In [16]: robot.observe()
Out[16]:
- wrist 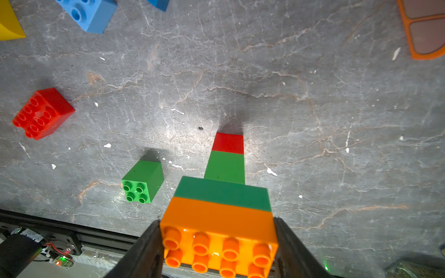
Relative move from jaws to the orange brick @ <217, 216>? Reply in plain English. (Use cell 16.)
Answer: Estimate: 0 cm to the left, 1 cm up and 0 cm back.
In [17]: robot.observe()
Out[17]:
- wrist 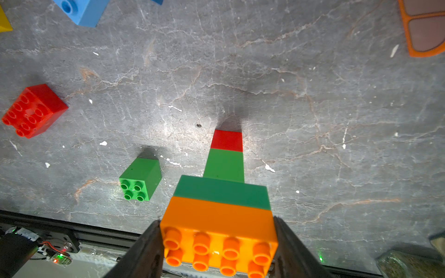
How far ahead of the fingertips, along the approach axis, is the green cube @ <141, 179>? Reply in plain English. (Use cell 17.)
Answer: About 8 cm.
